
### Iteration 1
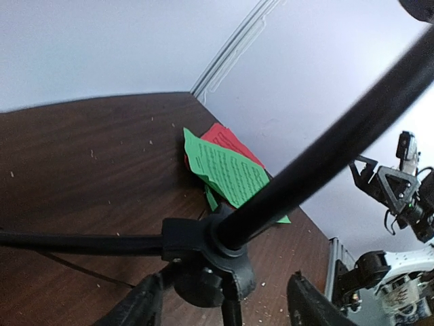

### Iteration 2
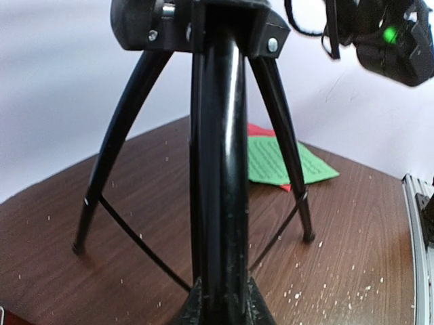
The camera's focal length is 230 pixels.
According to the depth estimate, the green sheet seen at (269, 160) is 0.52 metres from the camera.
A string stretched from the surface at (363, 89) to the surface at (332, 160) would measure 0.23 metres.
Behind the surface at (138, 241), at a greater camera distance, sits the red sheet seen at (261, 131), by 0.37 metres.
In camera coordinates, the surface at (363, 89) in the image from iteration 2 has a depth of 0.53 metres.
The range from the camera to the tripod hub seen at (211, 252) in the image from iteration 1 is 0.12 metres.
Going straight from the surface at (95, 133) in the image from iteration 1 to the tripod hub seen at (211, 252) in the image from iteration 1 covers 0.36 metres.
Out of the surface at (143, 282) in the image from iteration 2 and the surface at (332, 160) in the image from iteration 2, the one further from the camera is the surface at (332, 160) in the image from iteration 2.
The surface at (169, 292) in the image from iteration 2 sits 0.24 metres from the camera.
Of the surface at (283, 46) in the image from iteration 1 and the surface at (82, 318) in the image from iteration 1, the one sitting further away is the surface at (283, 46) in the image from iteration 1.
